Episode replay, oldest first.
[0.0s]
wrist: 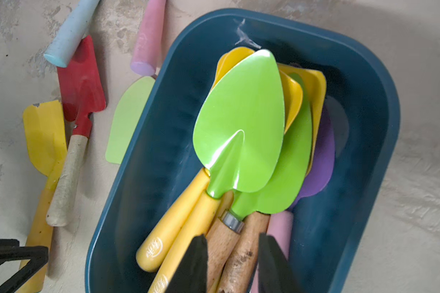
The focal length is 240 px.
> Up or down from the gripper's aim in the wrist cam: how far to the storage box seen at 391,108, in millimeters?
Up 29 mm
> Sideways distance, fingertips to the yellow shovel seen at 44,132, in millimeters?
Left 233 mm
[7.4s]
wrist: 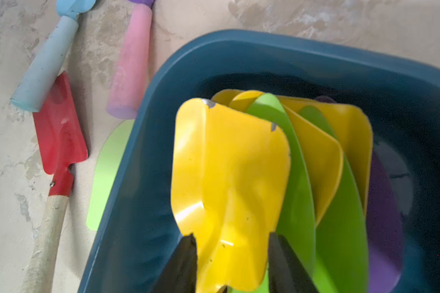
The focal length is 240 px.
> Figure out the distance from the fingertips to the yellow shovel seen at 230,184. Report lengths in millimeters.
33 mm
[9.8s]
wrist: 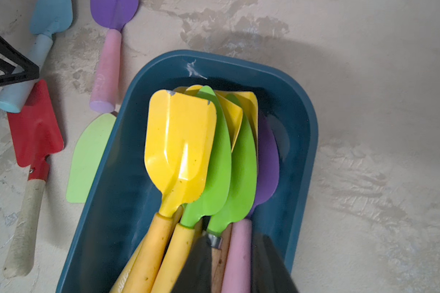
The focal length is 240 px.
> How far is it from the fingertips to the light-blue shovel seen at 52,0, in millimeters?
410 mm
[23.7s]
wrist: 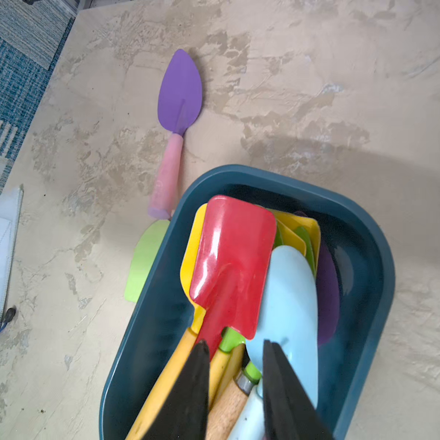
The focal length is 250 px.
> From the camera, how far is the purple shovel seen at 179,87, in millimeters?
330 mm
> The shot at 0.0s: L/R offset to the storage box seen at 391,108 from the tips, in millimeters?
Right 90 mm
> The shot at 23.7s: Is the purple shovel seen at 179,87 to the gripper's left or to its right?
Left
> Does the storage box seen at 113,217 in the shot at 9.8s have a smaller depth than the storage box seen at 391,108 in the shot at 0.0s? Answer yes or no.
No
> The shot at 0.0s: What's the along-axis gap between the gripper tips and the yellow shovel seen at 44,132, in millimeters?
196 mm
